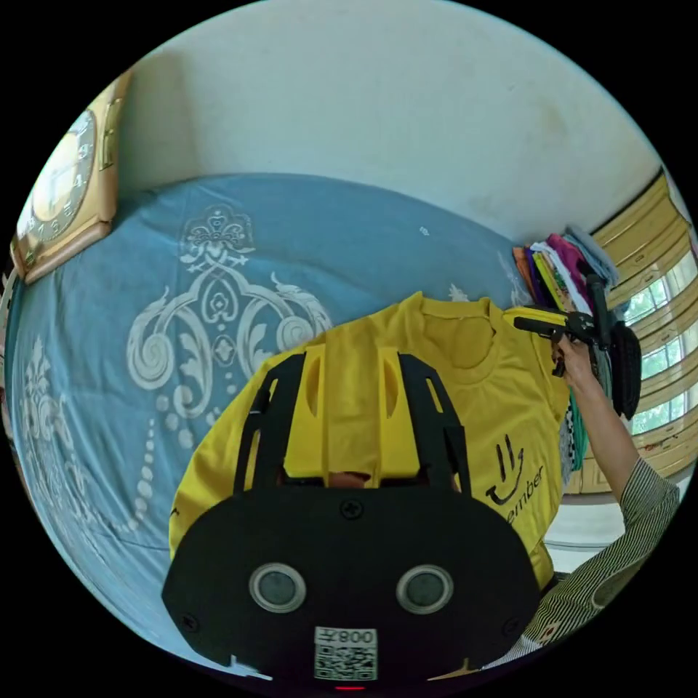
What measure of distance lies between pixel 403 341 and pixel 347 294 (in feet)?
0.394

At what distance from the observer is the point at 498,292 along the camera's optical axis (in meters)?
0.542

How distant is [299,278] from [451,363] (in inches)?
12.27

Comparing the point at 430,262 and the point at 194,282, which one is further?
the point at 430,262

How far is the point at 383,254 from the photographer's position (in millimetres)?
388

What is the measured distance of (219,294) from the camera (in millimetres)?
257

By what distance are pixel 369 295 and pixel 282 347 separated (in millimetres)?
172

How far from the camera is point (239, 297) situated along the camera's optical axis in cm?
26.7

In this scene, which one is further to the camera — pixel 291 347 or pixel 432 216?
pixel 432 216

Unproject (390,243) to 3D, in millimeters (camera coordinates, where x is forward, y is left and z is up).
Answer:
(406, -85, 241)

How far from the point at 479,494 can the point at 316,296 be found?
48.0 centimetres

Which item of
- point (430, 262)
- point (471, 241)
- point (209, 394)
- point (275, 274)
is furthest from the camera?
point (471, 241)

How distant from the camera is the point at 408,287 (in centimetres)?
38.3

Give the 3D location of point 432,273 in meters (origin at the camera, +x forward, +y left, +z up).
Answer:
(0.428, -0.188, 0.185)

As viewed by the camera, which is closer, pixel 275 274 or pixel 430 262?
pixel 275 274

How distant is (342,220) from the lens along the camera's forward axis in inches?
14.94

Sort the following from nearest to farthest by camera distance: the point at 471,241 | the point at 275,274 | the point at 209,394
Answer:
the point at 209,394
the point at 275,274
the point at 471,241

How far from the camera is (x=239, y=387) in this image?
0.237 meters

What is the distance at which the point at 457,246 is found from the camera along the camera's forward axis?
1.708 ft

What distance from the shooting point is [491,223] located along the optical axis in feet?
2.279

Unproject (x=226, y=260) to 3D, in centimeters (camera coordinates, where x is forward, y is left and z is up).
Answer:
(27.2, 19.9, 14.8)

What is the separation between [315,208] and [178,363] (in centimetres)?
38.8

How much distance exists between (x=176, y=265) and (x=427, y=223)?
0.613 m
